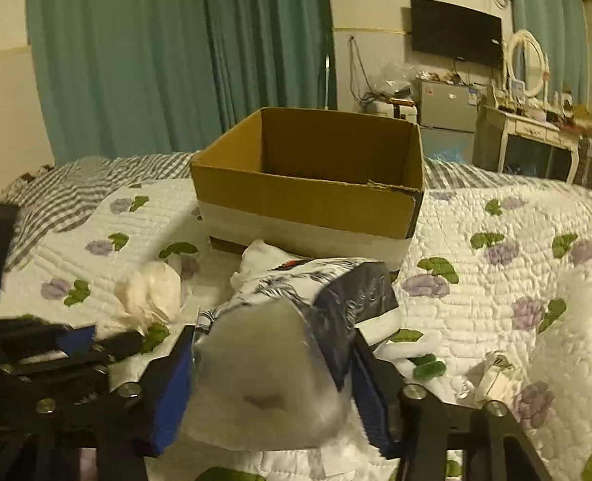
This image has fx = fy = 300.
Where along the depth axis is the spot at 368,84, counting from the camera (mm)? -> 1915 millimetres.
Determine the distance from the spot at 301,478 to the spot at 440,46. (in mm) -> Best guess: 2347 millimetres.
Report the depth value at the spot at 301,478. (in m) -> Looks like 0.141 metres.
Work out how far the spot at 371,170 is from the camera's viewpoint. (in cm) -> I'd say 40.9 centimetres.
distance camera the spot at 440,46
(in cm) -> Roughly 160.2 centimetres from the viewpoint.
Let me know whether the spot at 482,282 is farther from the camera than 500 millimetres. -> No
